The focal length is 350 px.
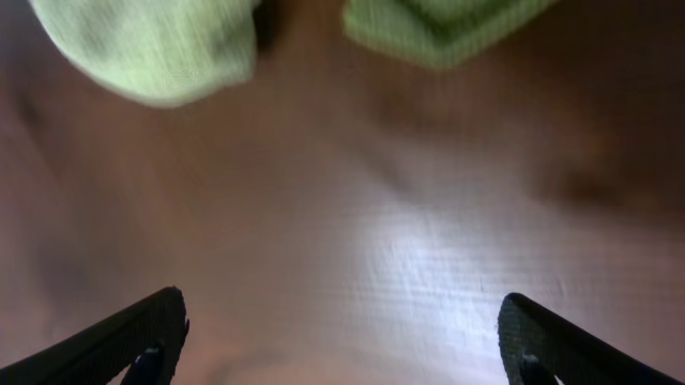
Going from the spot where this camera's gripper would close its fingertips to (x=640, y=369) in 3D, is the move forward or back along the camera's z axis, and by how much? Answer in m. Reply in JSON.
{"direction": "back", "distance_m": 0.037}

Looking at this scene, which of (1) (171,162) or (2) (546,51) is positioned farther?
(1) (171,162)

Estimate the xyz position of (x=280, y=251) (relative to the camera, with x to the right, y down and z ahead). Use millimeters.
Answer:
(-31, 32, 183)

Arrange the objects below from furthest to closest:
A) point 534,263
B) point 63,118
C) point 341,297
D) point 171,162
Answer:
point 63,118 > point 171,162 > point 341,297 > point 534,263

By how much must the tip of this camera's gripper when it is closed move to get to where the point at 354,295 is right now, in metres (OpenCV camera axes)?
(0.008, 0.015, 0.071)

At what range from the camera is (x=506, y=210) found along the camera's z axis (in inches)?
4.84

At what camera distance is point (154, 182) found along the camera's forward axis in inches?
8.79

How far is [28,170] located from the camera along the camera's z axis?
0.315 metres

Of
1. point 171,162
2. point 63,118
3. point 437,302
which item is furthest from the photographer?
point 63,118

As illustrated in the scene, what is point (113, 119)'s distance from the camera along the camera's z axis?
22.8 centimetres

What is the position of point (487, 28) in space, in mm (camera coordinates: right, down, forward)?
(45, -50, 106)

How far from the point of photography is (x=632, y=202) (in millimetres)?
105

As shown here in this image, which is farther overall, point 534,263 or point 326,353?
point 326,353

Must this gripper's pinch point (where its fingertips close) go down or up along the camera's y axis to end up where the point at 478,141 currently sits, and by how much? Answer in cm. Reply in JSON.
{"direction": "up", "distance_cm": 5.2}

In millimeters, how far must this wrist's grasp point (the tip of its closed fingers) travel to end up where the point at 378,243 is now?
61

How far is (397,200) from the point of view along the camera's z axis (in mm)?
143

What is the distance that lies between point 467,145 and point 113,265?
287mm

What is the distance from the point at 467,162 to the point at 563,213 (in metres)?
0.035

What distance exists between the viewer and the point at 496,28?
0.106m

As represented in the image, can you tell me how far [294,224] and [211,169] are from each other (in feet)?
0.199

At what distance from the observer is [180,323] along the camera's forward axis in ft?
0.310

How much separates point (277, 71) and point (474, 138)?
9.0cm

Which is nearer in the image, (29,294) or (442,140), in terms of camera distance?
(442,140)

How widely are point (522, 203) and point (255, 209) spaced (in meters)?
0.126

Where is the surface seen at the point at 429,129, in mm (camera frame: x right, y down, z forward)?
(34, -23, 129)

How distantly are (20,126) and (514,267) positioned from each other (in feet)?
1.287

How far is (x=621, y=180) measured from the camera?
0.343 feet
